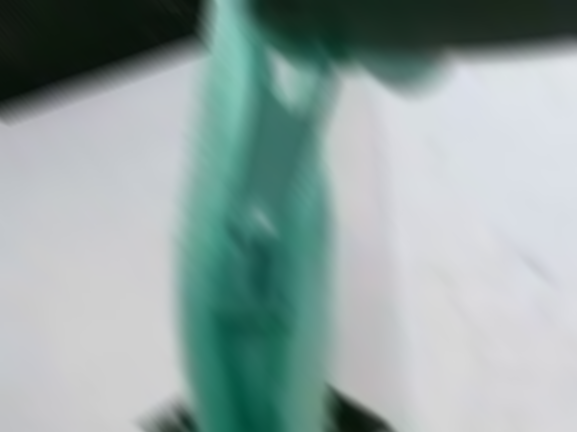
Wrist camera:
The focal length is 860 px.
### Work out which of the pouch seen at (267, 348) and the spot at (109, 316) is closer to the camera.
The pouch seen at (267, 348).

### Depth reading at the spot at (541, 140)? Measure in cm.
39.4 cm.

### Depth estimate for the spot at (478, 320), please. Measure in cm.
33.2 cm.

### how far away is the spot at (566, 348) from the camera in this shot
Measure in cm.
31.5 cm.

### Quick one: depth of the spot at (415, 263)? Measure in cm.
35.9 cm.

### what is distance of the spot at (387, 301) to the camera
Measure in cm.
35.0 cm.

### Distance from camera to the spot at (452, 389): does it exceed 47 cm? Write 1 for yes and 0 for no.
0

